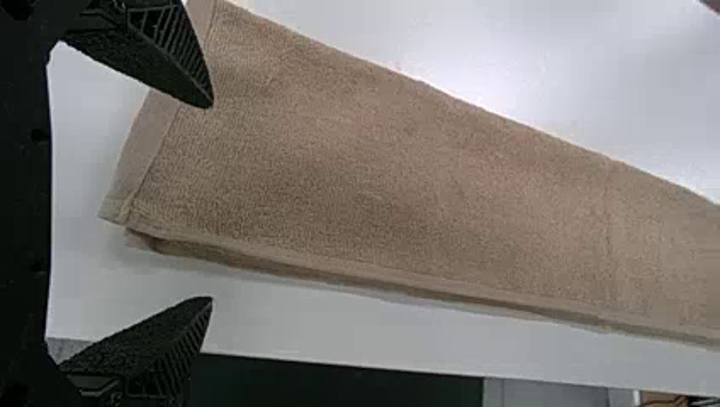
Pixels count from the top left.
How far back from the lens is the towel near x=382, y=178? Report lengths in cm. A rough figure will do. Return JSON. Answer: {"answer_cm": 27}
Quick one: depth of point x=231, y=92? Report lengths in cm. A rough figure will do. Return JSON. Answer: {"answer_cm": 24}
Estimate how far from the lens point x=654, y=90 is. Report lengths in cm. A rough figure will do. Return JSON. Answer: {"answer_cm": 47}
From where this photo was taken, how far away is point x=75, y=112? Report lengths in cm. A rough figure will do. Return JSON. Answer: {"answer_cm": 20}
Camera-wise, point x=371, y=131 or point x=158, y=256, which is closer? Return JSON. Answer: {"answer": "point x=158, y=256"}
depth check: point x=354, y=238 beyond point x=511, y=44? Return JSON. Answer: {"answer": false}
Give me the direct distance from the towel near x=382, y=178 to point x=158, y=256. Report lengths in cm. A rough figure will do. Return JSON. Answer: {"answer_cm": 15}
How far off is point x=75, y=112 from point x=511, y=44? Report lengths in cm. A rough figure will do. Return JSON. Answer: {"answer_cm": 38}
